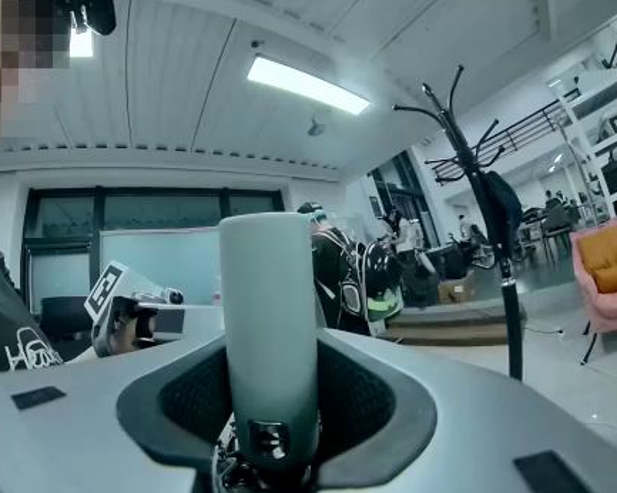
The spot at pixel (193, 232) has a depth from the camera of 2.49 m.
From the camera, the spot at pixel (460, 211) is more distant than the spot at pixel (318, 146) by 2.58 m.
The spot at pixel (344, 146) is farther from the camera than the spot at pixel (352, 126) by 0.43 m.
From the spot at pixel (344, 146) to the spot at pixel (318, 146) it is 0.43 m.
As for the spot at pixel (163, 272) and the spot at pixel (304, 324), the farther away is the spot at pixel (163, 272).
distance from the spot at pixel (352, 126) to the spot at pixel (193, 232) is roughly 2.49 m
